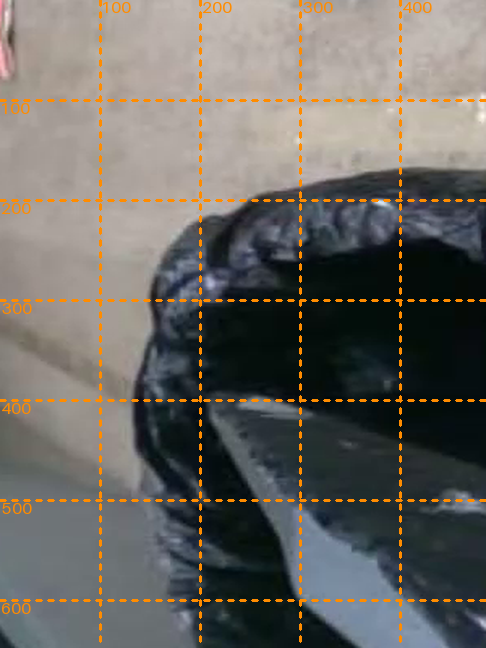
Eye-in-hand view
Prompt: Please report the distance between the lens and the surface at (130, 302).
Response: 999 mm.

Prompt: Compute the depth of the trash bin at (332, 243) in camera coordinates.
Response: 245 mm.

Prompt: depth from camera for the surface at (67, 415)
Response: 1201 mm.

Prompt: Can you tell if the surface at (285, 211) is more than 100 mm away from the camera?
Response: Yes.

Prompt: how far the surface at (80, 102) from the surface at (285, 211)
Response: 816 mm.

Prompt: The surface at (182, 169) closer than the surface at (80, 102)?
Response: Yes.

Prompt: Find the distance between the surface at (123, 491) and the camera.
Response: 1105 mm.

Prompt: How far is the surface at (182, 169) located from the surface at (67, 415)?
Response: 477 mm.

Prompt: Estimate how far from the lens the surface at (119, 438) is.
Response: 1085 mm.

